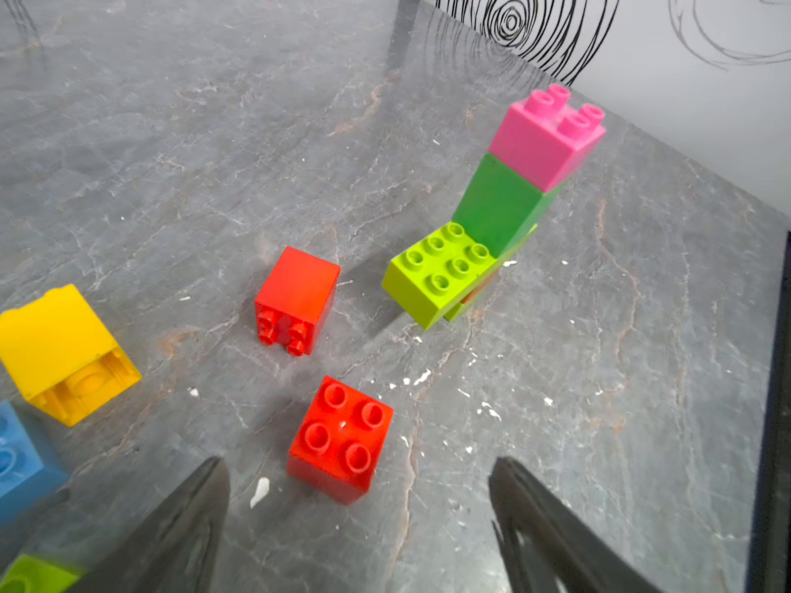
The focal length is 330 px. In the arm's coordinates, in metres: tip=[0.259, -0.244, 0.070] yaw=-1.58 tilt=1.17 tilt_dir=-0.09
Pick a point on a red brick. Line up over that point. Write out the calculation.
Red brick: at (339, 438)
Where the gripper would land: (331, 523)
Offset right in the image ≈ -0.003 m
Offset up in the image ≈ 0.021 m
Image right, in the arm's axes = (cos(yaw), sin(yaw)) = (cos(-1.58), sin(-1.58)) = (-0.009, -1.000)
Image up, in the arm's axes = (-sin(yaw), cos(yaw)) = (1.000, -0.009)
Move = offset right * image right + offset up * image up = -0.003 * (-0.009, -1.000) + 0.021 * (1.000, -0.009) = (0.021, 0.003) m
Target = tip + move = (0.259, -0.244) + (0.021, 0.003) = (0.280, -0.241) m
Distance to move = sqrt(0.021^2 + 0.003^2) = 0.021 m
Lined up already (within 0.02 m)? 0.021 >= 0.02, so no
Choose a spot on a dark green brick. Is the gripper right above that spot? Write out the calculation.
Dark green brick: at (500, 206)
Where the gripper would land: (331, 523)
Offset right in the image ≈ 0.060 m
Offset up in the image ≈ 0.108 m
Image right, in the arm's axes = (cos(yaw), sin(yaw)) = (cos(-1.58), sin(-1.58)) = (-0.009, -1.000)
Image up, in the arm's axes = (-sin(yaw), cos(yaw)) = (1.000, -0.009)
Move = offset right * image right + offset up * image up = 0.060 * (-0.009, -1.000) + 0.108 * (1.000, -0.009) = (0.107, -0.061) m
Target = tip + move = (0.259, -0.244) + (0.107, -0.061) = (0.366, -0.305) m
Distance to move = sqrt(0.107^2 + (-0.061)^2) = 0.123 m
Lined up (within 0.02 m)? 0.123 >= 0.02, so no
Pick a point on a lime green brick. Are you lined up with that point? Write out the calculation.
Lime green brick: at (441, 273)
Where the gripper would land: (331, 523)
Offset right in the image ≈ 0.038 m
Offset up in the image ≈ 0.087 m
Image right, in the arm's axes = (cos(yaw), sin(yaw)) = (cos(-1.58), sin(-1.58)) = (-0.009, -1.000)
Image up, in the arm's axes = (-sin(yaw), cos(yaw)) = (1.000, -0.009)
Move = offset right * image right + offset up * image up = 0.038 * (-0.009, -1.000) + 0.087 * (1.000, -0.009) = (0.087, -0.039) m
Target = tip + move = (0.259, -0.244) + (0.087, -0.039) = (0.346, -0.283) m
Distance to move = sqrt(0.087^2 + (-0.039)^2) = 0.095 m
Lined up (within 0.02 m)? 0.095 >= 0.02, so no
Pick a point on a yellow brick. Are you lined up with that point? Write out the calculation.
Yellow brick: at (60, 354)
Where the gripper would land: (331, 523)
Offset right in the image ≈ -0.113 m
Offset up in the image ≈ 0.044 m
Image right, in the arm's axes = (cos(yaw), sin(yaw)) = (cos(-1.58), sin(-1.58)) = (-0.009, -1.000)
Image up, in the arm's axes = (-sin(yaw), cos(yaw)) = (1.000, -0.009)
Move = offset right * image right + offset up * image up = -0.113 * (-0.009, -1.000) + 0.044 * (1.000, -0.009) = (0.045, 0.113) m
Target = tip + move = (0.259, -0.244) + (0.045, 0.113) = (0.304, -0.131) m
Distance to move = sqrt(0.045^2 + 0.113^2) = 0.122 m
Lined up (within 0.02 m)? 0.122 >= 0.02, so no
